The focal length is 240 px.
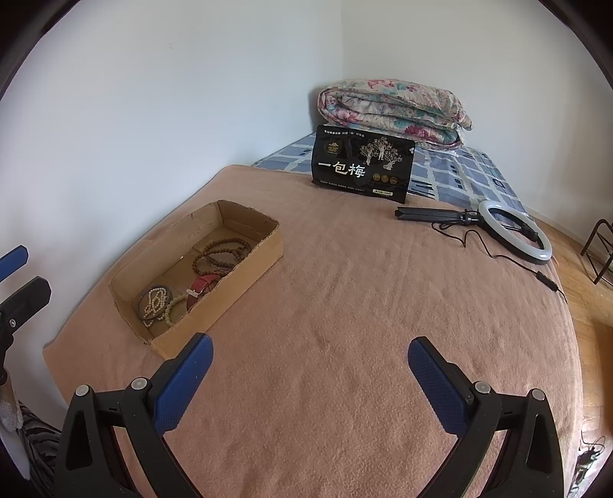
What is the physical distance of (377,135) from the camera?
45.4 cm

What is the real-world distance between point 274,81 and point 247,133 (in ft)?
0.88

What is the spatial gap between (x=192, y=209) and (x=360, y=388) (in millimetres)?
527

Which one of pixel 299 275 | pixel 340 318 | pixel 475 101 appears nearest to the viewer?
pixel 340 318

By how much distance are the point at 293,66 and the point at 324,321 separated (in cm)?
104.5

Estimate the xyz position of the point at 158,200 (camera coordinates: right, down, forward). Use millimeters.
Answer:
(-373, -164, 484)

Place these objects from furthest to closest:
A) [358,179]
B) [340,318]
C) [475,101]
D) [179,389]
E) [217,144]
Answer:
[475,101]
[217,144]
[358,179]
[340,318]
[179,389]

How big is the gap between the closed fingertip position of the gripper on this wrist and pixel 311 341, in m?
0.16

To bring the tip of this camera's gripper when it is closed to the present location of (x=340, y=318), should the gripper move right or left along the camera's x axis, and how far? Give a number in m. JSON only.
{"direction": "right", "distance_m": 0.040}

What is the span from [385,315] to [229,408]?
230mm

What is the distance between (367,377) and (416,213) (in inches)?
13.94

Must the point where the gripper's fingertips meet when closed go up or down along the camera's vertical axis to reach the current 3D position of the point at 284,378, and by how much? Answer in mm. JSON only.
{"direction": "down", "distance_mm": 91}

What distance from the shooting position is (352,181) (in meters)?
0.52

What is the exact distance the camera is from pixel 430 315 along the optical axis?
297mm

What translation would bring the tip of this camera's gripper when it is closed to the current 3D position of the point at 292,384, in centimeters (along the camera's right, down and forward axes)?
(-2.0, 9.7, 11.2)

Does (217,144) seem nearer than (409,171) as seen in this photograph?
No

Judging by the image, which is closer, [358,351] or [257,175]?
[358,351]

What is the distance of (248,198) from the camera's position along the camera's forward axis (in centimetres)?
53.9

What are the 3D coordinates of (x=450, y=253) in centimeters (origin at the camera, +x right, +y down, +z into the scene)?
(26.9, -2.5, 39.0)

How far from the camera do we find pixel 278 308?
318 mm

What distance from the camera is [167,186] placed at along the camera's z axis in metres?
0.50

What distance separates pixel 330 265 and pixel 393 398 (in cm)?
22.2

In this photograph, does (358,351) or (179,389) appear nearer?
(179,389)

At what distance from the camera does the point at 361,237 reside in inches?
16.70

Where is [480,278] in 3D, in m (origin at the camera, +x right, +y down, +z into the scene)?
(0.308, 0.022, 0.341)

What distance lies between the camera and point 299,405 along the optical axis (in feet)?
0.73

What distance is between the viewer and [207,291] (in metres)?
0.28
